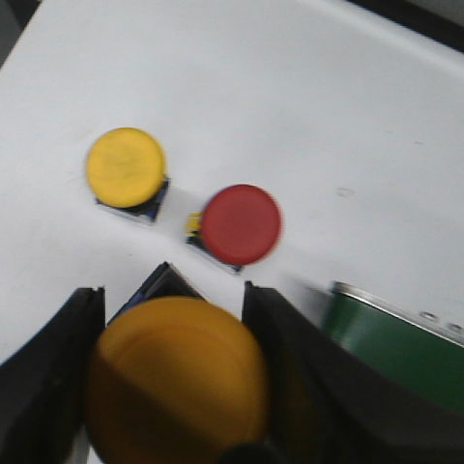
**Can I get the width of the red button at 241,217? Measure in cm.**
3.7

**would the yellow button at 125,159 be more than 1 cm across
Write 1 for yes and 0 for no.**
1

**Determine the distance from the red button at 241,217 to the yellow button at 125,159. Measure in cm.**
6.0

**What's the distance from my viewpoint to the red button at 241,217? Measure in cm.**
21.5

